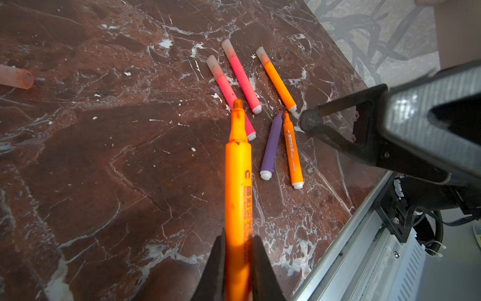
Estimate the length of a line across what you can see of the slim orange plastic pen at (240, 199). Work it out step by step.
Actual size ≈ 1.5 cm
Edge pixels: (225, 199), (252, 199)
Size in the image = 252 - 225 = 27 px
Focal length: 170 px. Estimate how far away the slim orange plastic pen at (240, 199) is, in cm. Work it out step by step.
Distance = focal length * actual size / size in the image = 170 * 1.5 / 27 = 9.4 cm
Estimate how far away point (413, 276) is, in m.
0.262
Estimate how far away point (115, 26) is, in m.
0.217
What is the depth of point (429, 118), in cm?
6.2
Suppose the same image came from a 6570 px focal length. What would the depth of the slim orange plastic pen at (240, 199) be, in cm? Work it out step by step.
Distance = focal length * actual size / size in the image = 6570 * 1.5 / 27 = 365.0 cm
